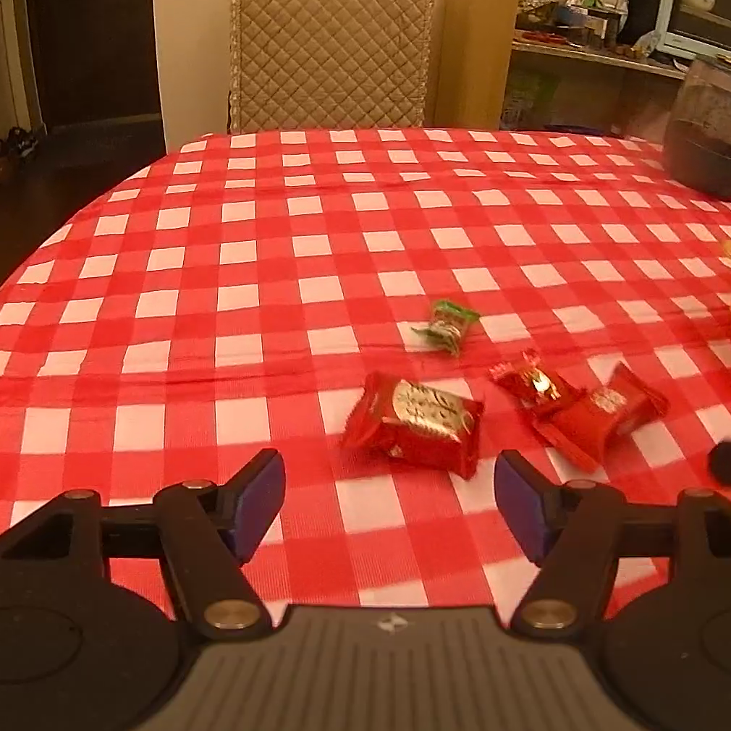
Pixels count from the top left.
(1) If someone said the red snack pack is to the right of the green-wrapped candy near <447, 325> in this photo, would they be wrong?
Solution: No
(2) Which side of the frame, right or left, would you cut away to lose the green-wrapped candy near <447, 325> while keeping the red snack pack?
Solution: Left
(3) If a marble started at the small red-and-gold candy near <533, 383> and rolled straight toward the right edge of the photo, would it cross the photo's centre line?
Solution: No
